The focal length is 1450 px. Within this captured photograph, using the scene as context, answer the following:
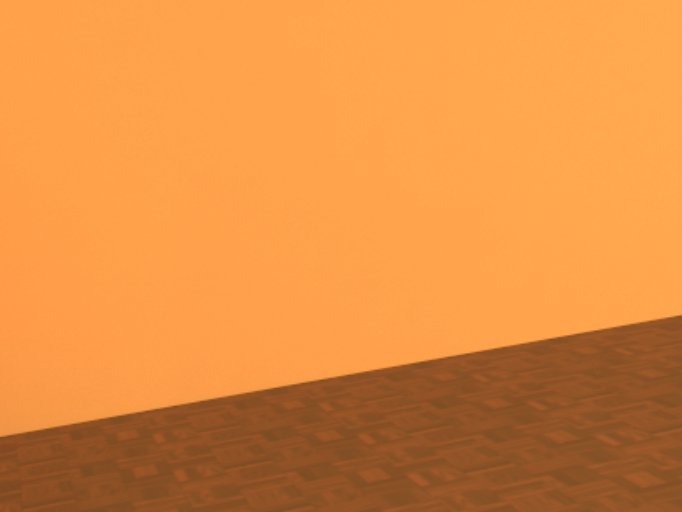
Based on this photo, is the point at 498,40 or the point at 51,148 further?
the point at 498,40

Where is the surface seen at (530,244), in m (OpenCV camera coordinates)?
(0.56, -0.03, 4.30)

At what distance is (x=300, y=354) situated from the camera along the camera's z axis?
4.17 m

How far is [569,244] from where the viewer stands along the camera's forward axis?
14.2 feet

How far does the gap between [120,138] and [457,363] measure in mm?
1120

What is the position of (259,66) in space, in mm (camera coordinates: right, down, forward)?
(-227, -529, 4072)

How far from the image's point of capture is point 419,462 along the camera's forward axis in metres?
3.12

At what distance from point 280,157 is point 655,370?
1200 millimetres

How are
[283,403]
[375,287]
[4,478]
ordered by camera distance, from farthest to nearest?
[375,287]
[283,403]
[4,478]

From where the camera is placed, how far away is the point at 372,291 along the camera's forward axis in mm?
4197

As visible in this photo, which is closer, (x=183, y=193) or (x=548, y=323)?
(x=183, y=193)

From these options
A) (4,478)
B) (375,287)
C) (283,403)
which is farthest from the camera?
(375,287)

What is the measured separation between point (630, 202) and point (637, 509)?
1916mm

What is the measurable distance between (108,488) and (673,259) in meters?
1.95

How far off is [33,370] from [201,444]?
0.65 m

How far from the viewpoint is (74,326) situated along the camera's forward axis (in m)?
4.02

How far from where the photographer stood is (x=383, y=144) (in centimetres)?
417

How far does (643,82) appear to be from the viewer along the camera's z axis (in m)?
4.35

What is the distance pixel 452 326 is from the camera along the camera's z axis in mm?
4260

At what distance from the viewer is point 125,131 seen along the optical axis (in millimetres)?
4006

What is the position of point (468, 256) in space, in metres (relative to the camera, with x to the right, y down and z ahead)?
(0.37, 0.00, 4.26)

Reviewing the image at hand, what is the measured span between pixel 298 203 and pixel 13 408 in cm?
92
